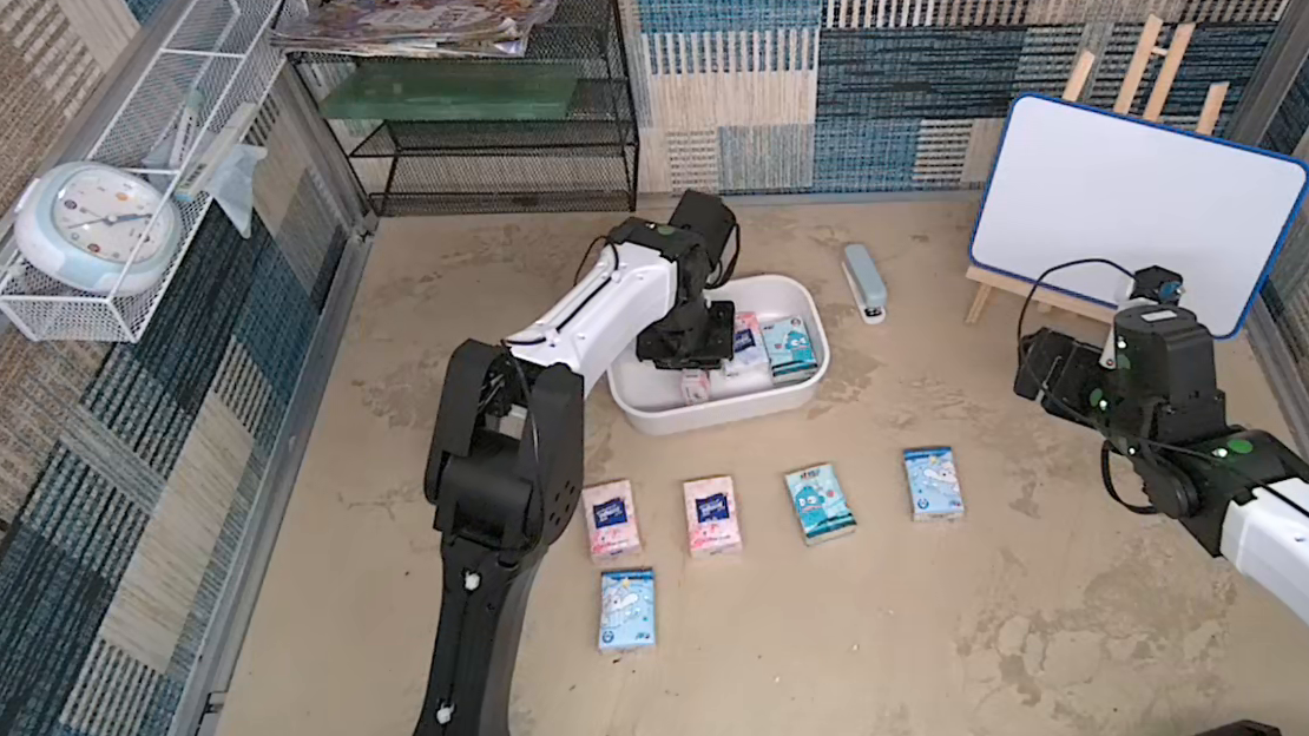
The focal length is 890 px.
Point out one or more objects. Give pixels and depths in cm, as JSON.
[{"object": "teal cartoon tissue pack", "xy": [821, 508], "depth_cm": 91.6}, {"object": "green white tissue pack", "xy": [787, 343], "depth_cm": 104.3}, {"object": "green board on shelf", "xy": [374, 89], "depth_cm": 100.5}, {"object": "black wire shelf rack", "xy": [585, 163], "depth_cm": 121.4}]
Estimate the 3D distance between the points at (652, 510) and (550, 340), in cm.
37.3
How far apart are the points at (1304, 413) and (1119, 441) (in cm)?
53.5
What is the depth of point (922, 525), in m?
0.928
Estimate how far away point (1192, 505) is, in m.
0.595
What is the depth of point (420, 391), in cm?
104.4
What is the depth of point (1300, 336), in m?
1.094
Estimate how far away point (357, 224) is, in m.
1.245
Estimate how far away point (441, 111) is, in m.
0.964
